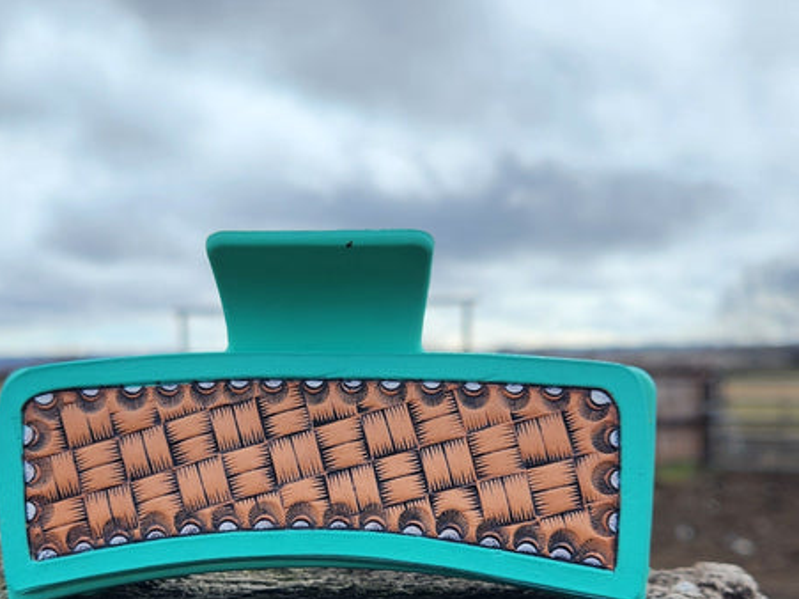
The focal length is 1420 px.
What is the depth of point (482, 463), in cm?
28.2
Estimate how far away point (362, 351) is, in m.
0.289
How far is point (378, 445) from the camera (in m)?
0.286
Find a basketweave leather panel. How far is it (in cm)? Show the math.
Position in the image: (326, 463)
Edges: (23, 463), (619, 463)
Apparent size = 619 - 23 = 596 px
True size: about 12.0 cm
Depth = focal length * true size / apparent size = 1420 * 12.0 / 596 = 28.6 cm
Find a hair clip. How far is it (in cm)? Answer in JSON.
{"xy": [326, 440], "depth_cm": 28.7}
